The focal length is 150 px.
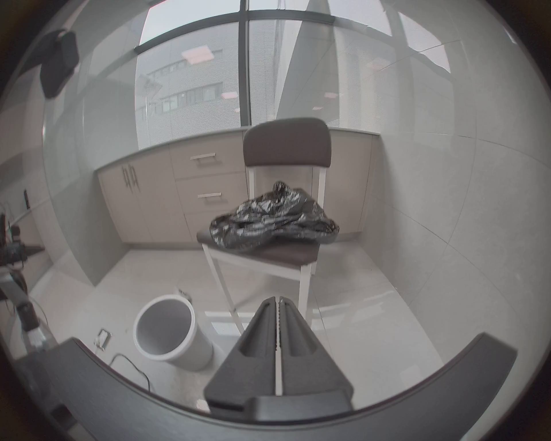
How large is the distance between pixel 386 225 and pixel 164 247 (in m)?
1.65

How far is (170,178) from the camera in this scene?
781 millimetres

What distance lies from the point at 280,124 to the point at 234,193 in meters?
0.46

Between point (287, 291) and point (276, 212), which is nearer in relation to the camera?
point (276, 212)

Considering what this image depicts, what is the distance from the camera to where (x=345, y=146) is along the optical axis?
0.75 m

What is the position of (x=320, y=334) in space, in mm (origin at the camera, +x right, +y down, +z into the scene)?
(192, 486, 521)

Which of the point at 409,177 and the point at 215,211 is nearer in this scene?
the point at 409,177

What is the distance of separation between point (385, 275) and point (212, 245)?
38.25 inches

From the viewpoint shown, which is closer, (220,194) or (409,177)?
(409,177)

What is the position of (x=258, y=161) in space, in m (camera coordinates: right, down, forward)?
(-0.075, -0.268, 0.644)

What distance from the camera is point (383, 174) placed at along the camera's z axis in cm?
73.3

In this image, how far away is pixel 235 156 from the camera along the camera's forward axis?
0.76 metres

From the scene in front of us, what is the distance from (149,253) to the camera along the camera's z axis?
1.01m

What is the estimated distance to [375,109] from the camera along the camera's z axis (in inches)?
26.17

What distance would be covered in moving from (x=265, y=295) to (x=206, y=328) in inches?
13.05

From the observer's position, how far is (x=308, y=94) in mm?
1032

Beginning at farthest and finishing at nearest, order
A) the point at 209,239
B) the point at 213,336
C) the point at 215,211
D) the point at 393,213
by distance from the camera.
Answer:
1. the point at 215,211
2. the point at 393,213
3. the point at 213,336
4. the point at 209,239

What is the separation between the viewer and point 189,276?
82.4cm

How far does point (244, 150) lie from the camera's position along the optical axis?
64.3 centimetres

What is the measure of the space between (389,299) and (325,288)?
1.203 ft

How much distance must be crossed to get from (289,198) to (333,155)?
0.52m

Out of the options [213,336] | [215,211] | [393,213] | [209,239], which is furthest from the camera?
[215,211]

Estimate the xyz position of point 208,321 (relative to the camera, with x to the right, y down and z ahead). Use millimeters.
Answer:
(-310, 471, 579)
